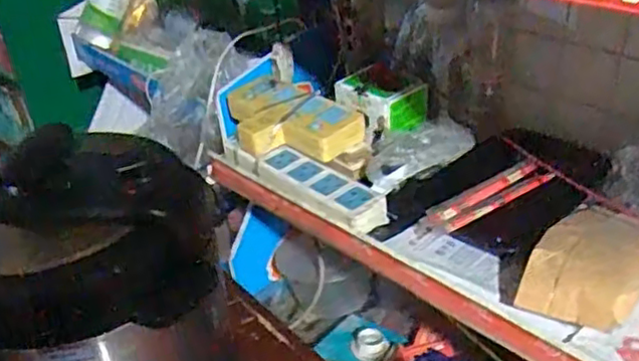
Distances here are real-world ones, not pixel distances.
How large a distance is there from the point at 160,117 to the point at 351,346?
43.9cm

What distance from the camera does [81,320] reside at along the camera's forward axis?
54.0 centimetres

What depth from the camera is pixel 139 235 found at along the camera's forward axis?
21.93 inches

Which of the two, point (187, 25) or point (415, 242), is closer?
point (415, 242)

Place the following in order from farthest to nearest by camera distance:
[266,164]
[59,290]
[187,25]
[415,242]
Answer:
[187,25] → [266,164] → [415,242] → [59,290]

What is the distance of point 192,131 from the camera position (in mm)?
947

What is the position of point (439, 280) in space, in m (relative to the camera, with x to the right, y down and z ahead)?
(0.116, 0.096, 0.633)

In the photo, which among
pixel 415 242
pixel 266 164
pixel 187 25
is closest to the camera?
pixel 415 242

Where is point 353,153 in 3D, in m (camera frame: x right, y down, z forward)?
(0.041, -0.033, 0.793)

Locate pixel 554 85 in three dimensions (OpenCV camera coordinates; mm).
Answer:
(294, -118, 823)

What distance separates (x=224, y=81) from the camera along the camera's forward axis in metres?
0.937

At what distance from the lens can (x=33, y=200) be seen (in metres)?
0.573

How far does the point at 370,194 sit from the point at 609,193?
25.5cm

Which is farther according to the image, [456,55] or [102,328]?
[456,55]

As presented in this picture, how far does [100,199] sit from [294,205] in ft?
0.800

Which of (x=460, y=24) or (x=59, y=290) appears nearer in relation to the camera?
(x=59, y=290)

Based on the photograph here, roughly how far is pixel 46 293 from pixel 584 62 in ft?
2.161

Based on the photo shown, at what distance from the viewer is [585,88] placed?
814 millimetres

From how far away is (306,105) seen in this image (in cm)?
82.4

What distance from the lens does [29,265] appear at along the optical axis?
53.0 cm

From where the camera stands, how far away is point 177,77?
973 millimetres

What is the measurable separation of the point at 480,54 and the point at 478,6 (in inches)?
2.31

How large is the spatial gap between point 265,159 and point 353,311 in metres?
0.351
